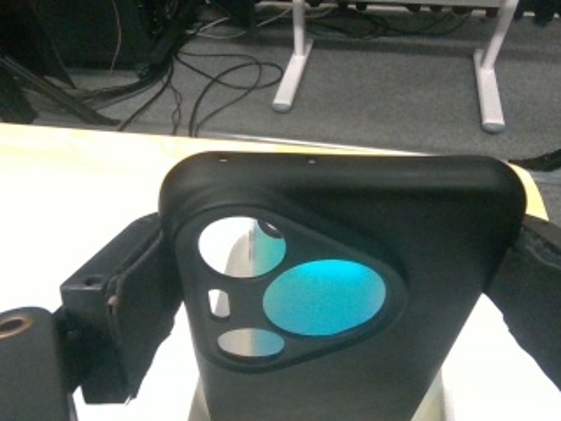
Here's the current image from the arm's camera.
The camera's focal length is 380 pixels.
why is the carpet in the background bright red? the carpet isn't red, it's grey.
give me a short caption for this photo a gripper holding a black phone case over a table.
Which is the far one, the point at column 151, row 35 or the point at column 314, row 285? point at column 151, row 35
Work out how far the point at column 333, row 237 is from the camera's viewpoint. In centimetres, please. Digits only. 7.6
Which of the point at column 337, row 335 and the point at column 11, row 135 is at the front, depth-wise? point at column 337, row 335
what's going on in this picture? a black phone case with camera cutouts is held between two dark gripper fingers above a bright tabletop, with cables and table legs on a grey carpet behind it.
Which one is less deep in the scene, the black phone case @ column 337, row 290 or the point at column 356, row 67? black phone case @ column 337, row 290
